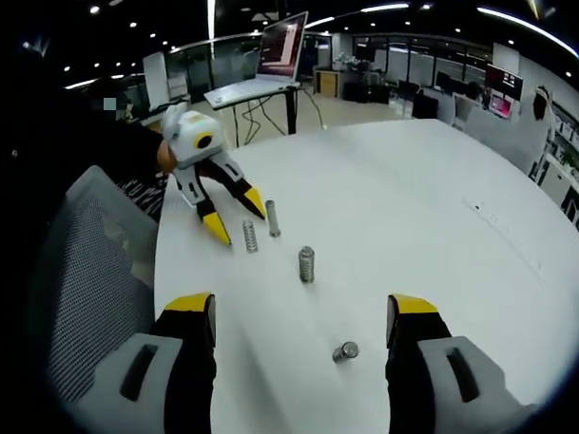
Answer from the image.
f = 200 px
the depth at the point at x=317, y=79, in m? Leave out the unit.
4.147
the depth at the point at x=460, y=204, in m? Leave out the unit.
0.302
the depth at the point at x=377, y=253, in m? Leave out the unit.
0.253
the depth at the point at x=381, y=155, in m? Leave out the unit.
0.456
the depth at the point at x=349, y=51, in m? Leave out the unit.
3.683
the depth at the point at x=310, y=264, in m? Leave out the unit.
0.211
